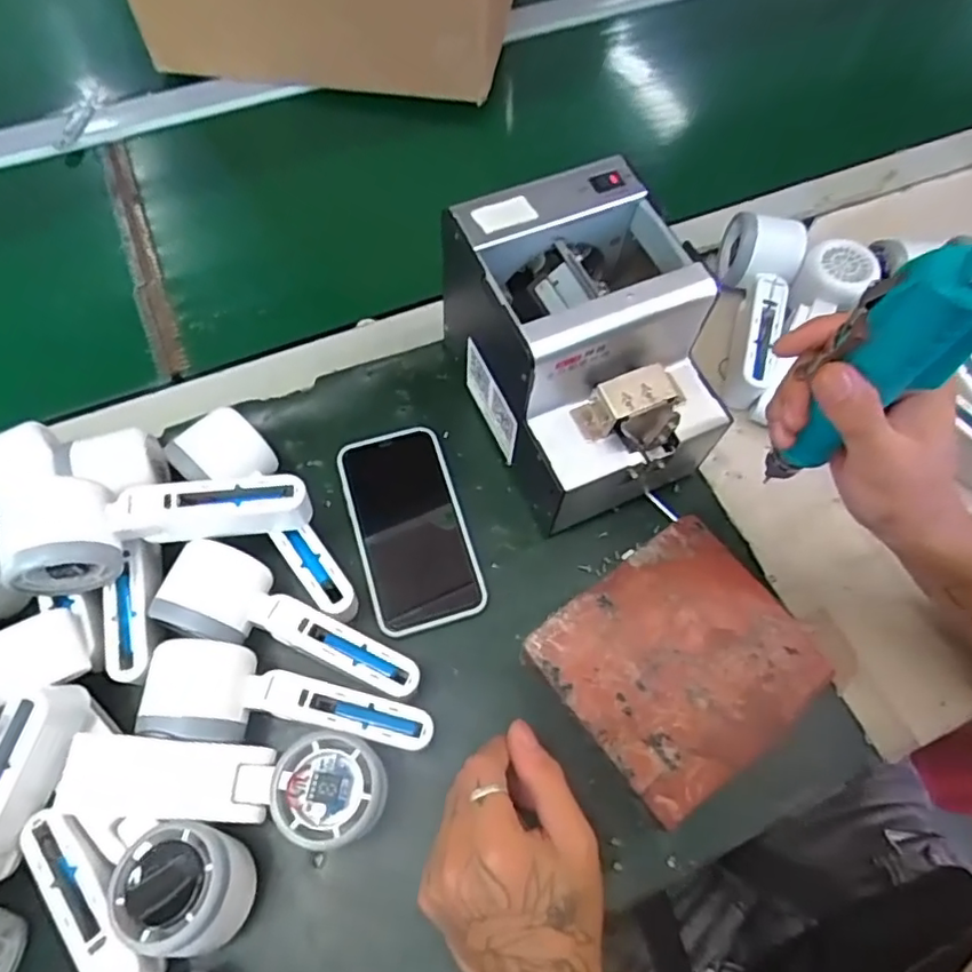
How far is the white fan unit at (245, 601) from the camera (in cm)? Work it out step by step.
Edge pixels: (155, 594), (420, 672)
True size ≈ 16.9 cm
Size in pixels = sqrt((420 - 155)^2 + (672 - 594)^2) = 276 px
Focal length ≈ 670 px
Depth = focal length * true size / size in pixels = 670 * 16.9 / 276 = 41.0 cm
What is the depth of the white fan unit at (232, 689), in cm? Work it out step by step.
Edge pixels: (142, 695), (431, 718)
True size ≈ 16.8 cm
Size in pixels = sqrt((431 - 142)^2 + (718 - 695)^2) = 290 px
Depth = focal length * true size / size in pixels = 670 * 16.8 / 290 = 38.8 cm
